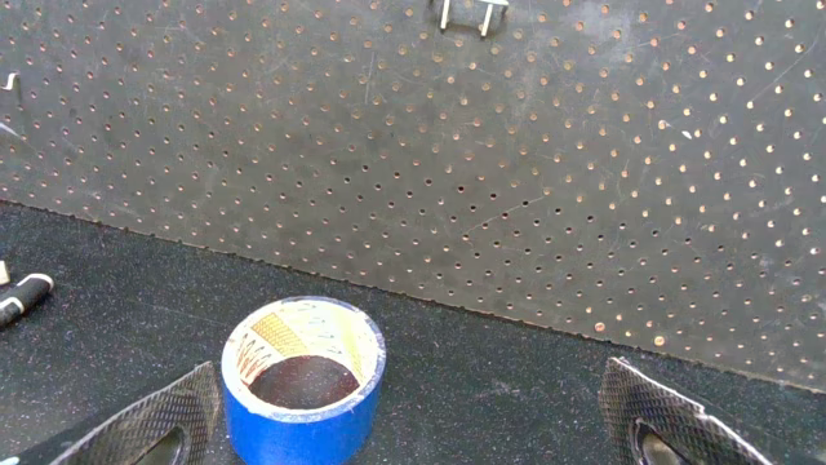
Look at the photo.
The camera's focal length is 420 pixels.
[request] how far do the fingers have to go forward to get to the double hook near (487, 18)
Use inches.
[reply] Around 9.6 in to go.
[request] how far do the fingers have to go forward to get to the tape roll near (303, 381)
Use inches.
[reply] Around 4.9 in forward.
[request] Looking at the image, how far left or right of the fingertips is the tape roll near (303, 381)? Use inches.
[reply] Maybe 2.9 in to the left.
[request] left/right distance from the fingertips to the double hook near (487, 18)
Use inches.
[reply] Looks like 1.8 in to the right.
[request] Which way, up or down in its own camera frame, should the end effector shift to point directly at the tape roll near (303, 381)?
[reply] Nudge it down.
